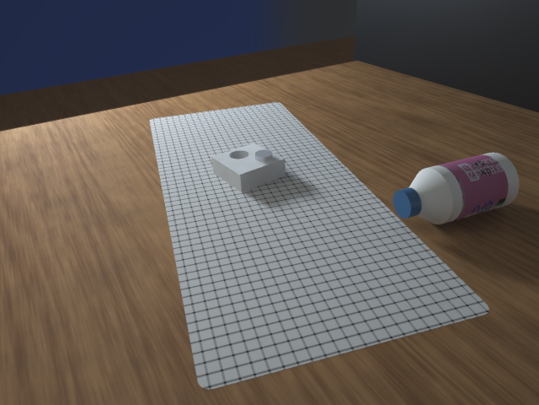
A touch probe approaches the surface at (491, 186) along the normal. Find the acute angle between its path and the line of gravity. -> About 65 degrees
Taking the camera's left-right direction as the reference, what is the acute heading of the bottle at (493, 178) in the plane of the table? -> About 22 degrees
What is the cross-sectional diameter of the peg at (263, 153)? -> About 0.023 m
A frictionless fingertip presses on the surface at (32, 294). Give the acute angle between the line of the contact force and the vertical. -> About 0 degrees
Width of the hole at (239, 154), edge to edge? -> About 0.027 m
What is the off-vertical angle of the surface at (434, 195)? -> About 30 degrees
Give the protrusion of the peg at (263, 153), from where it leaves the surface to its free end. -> About 0.007 m
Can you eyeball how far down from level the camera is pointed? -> About 31 degrees
